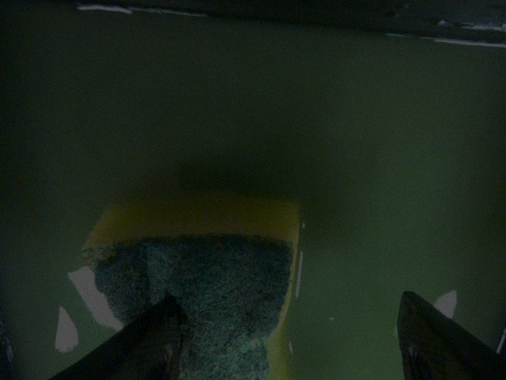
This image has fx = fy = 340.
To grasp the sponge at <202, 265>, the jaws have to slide left.
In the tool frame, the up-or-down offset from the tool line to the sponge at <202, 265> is 18 mm up.
